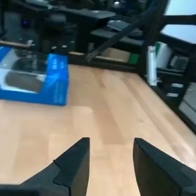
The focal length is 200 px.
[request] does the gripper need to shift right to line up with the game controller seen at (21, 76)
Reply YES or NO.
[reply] NO
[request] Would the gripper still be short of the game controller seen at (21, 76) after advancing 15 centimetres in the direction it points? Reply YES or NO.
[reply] YES
